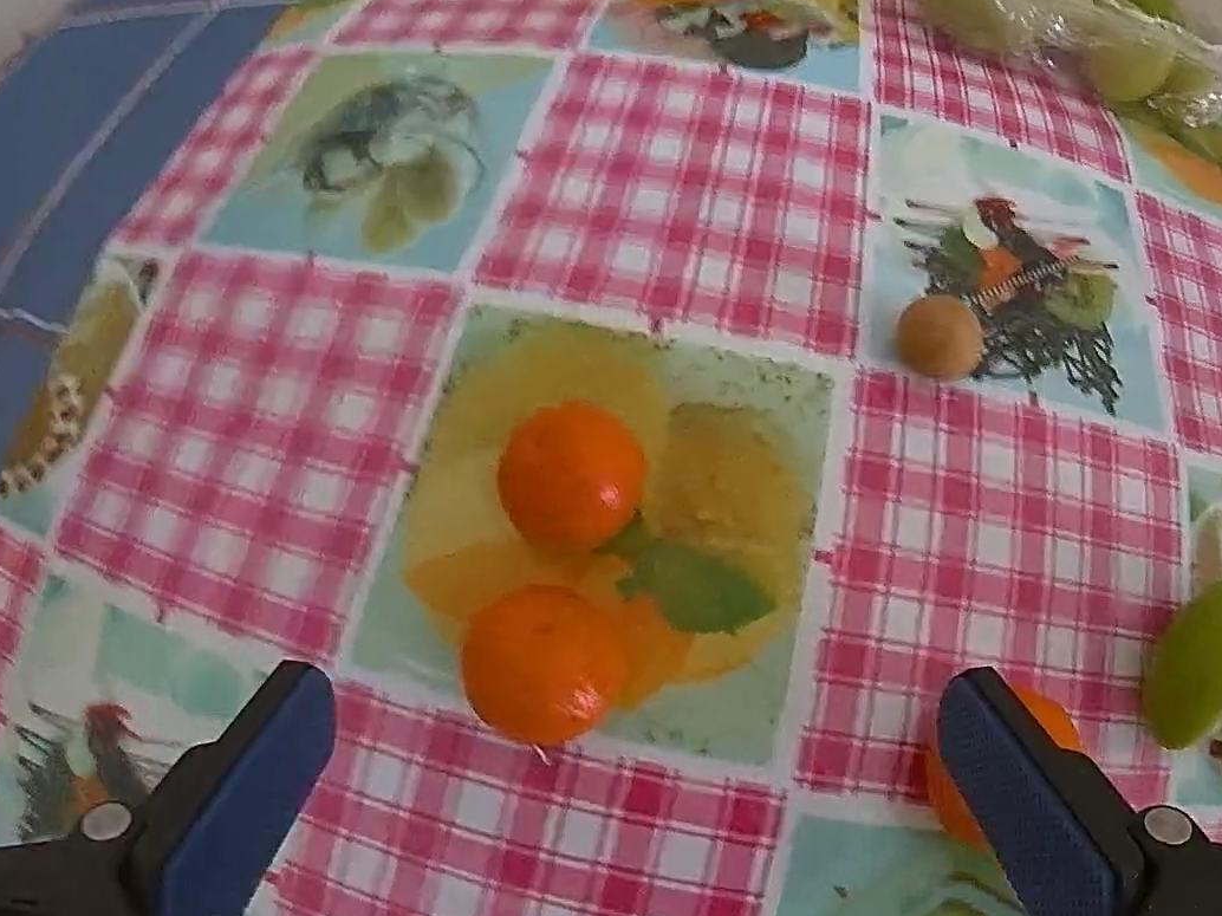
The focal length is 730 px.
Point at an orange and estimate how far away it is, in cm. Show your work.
Position in the image: (569, 478)
Edges: (517, 530), (623, 424)
Span in pixels = √((623 − 517)² + (530 − 424)²) = 150 px
Actual span ≈ 3.6 cm
Distance = focal length × actual span / span in pixels = 730 × 3.6 / 150 = 17.5 cm
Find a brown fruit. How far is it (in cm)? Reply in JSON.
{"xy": [936, 333], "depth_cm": 19.3}
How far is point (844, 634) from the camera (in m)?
0.180
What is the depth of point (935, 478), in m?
0.196
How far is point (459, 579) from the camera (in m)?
0.187
